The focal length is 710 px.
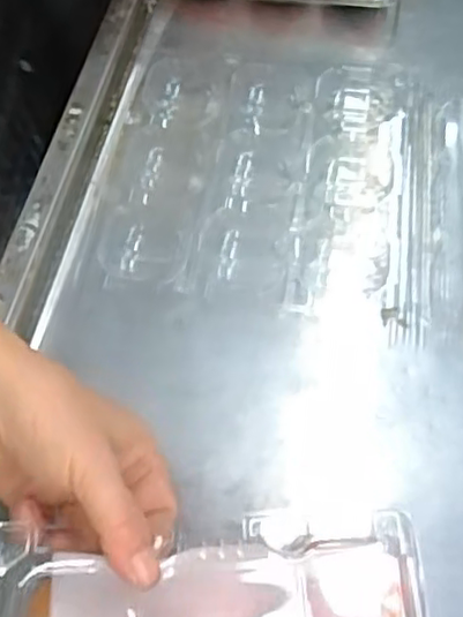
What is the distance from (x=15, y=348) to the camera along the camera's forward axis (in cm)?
31.6

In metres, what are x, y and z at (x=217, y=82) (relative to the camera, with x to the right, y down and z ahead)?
(-0.011, -0.178, 0.542)

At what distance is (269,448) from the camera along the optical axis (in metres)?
0.43

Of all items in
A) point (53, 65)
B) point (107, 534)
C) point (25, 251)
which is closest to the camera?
point (107, 534)

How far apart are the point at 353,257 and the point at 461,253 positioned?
71 mm

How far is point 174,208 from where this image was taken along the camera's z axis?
1.587 feet

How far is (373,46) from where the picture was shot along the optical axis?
558 millimetres

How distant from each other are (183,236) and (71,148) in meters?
0.10

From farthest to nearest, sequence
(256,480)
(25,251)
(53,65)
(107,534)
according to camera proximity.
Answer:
(53,65), (25,251), (256,480), (107,534)

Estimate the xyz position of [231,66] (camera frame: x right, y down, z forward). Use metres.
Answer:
(0.000, -0.186, 0.529)

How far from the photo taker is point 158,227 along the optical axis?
48.5 centimetres

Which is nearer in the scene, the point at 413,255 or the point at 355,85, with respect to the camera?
the point at 413,255

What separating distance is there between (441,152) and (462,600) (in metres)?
0.28

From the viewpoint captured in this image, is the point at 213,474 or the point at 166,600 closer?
the point at 166,600

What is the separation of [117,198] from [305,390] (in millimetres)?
174

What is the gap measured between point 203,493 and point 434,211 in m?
0.23

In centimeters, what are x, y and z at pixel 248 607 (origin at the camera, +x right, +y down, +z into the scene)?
(0.8, 12.4, 32.0)

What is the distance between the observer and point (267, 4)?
0.55m

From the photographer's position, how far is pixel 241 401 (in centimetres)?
44.0

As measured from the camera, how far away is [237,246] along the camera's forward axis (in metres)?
0.47

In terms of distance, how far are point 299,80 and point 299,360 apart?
0.22m

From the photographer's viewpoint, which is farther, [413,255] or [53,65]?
[53,65]

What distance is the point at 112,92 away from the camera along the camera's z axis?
547 mm
